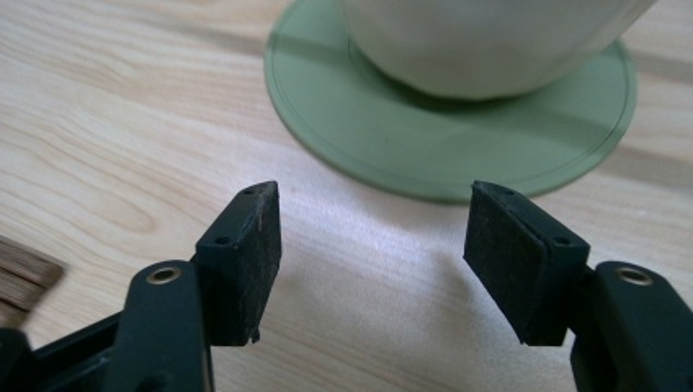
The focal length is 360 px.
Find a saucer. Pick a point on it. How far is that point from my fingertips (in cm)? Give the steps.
Where the fingertips would meet: at (373, 216), depth ~ 11.2 cm
Saucer: at (412, 142), depth ~ 13.3 cm
Forward = object depth - fingertip depth = 13.3 - 11.2 = 2.1 cm
Right of the fingertips ~ 1.6 cm
Down from the fingertips ~ -2.6 cm
Distance = sqrt(forward**2 + right**2 + down**2) = sqrt(2.1**2 + 1.6**2 + (-2.6)**2) = 3.7 cm
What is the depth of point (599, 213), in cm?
12.1
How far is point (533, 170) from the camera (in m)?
0.12
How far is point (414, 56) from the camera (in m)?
0.11
